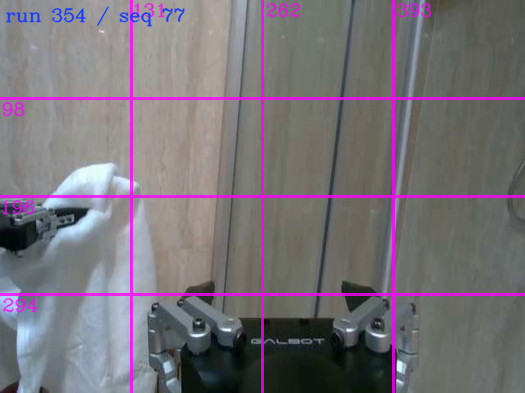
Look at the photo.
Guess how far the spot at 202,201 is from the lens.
About 70.8 cm
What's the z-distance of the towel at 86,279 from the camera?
About 45.0 cm
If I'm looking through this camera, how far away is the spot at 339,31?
About 40.6 cm
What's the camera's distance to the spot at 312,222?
About 43.8 cm
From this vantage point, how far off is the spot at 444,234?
About 98.8 cm
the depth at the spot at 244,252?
About 64.3 cm
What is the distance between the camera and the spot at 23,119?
About 52.0 cm
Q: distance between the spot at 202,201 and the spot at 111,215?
About 26.1 cm
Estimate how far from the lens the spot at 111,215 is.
About 47.0 cm
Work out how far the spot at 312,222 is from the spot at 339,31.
About 22.5 cm
